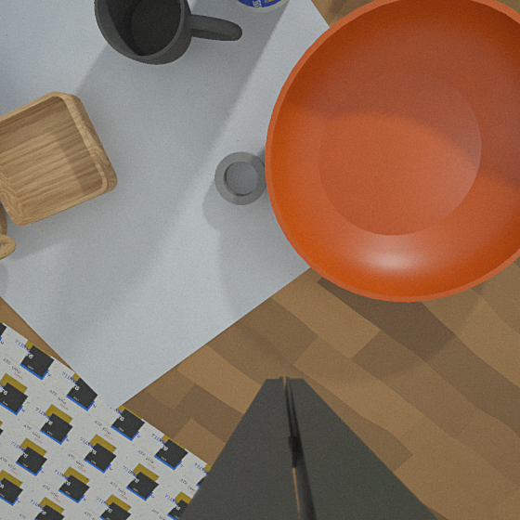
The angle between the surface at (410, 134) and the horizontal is 0 deg.
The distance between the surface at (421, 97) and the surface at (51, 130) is 0.34 meters.
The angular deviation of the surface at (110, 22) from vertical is 4 deg.
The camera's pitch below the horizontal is 73 deg.
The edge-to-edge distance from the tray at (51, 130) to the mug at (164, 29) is 0.07 meters.
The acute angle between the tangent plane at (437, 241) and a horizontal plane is 32 deg.
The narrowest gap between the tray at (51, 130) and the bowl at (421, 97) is 0.15 meters.
